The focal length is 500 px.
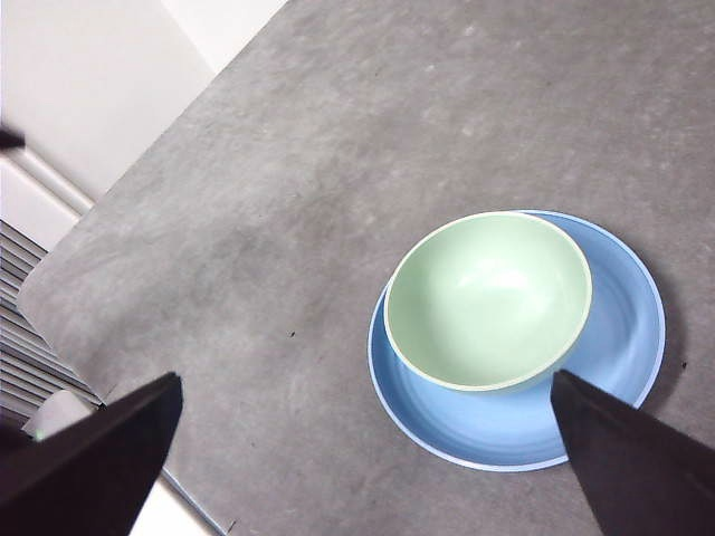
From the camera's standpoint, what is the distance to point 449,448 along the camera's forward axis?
32.7 cm

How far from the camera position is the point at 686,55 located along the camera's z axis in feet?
1.485

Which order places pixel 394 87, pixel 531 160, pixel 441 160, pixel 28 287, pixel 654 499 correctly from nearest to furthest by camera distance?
pixel 654 499 → pixel 531 160 → pixel 441 160 → pixel 394 87 → pixel 28 287

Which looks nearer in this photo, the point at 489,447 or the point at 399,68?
the point at 489,447

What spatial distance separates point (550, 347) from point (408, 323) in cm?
9.9

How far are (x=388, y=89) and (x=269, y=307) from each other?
311mm

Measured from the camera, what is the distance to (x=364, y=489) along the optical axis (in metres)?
0.353

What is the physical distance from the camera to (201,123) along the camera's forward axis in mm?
765

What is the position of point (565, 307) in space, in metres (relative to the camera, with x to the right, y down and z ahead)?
(0.138, 0.029, 0.349)

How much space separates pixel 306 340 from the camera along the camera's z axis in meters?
0.447

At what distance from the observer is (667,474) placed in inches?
3.19

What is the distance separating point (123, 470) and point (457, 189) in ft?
1.365

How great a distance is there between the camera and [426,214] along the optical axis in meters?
0.473

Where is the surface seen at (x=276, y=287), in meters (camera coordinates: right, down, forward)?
(-0.089, 0.021, 0.500)

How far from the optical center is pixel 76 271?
0.671m

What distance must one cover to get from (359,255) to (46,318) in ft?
1.423

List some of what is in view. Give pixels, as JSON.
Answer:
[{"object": "white radiator-like panel", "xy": [28, 370]}]

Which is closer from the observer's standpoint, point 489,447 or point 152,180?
point 489,447
